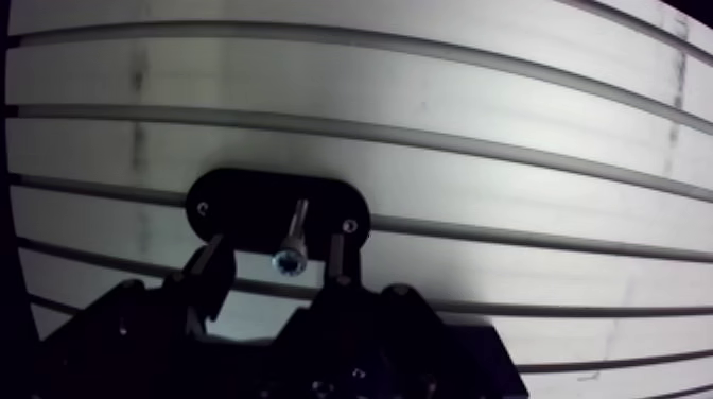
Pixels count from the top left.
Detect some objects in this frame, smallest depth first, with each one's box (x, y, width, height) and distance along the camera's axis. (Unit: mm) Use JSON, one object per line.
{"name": "silver metal bolt", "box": [272, 200, 37, 76], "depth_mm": 178}
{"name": "black oval plate", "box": [186, 169, 184, 92], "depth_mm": 216}
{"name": "silver metal bolt", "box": [342, 219, 17, 14], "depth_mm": 220}

